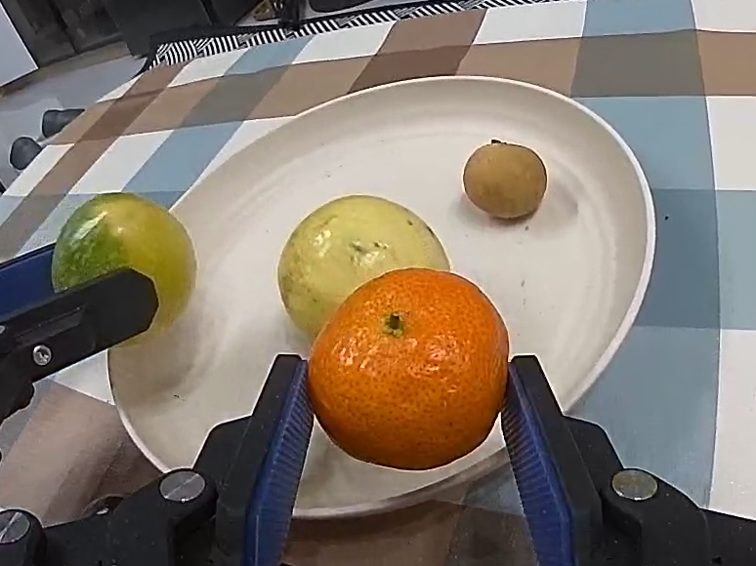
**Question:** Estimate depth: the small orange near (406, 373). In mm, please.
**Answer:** 103 mm

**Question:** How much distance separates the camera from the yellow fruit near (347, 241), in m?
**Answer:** 0.163 m

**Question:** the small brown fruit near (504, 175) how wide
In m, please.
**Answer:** 0.030 m

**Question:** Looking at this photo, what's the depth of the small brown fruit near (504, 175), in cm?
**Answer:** 20.4 cm

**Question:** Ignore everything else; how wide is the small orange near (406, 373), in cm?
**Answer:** 3.7 cm

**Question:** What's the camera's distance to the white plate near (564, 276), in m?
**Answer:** 0.190 m

